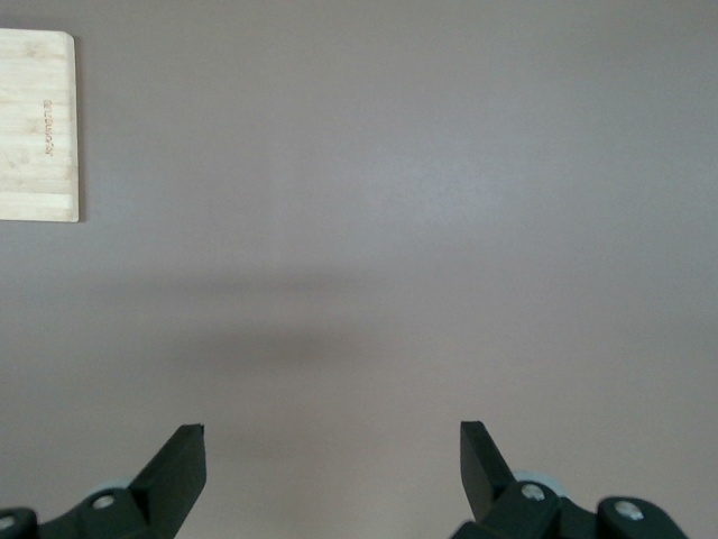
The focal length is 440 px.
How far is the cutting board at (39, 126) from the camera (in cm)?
55.8
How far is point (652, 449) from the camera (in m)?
0.615
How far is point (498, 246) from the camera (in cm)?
58.9
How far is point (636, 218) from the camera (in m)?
0.582
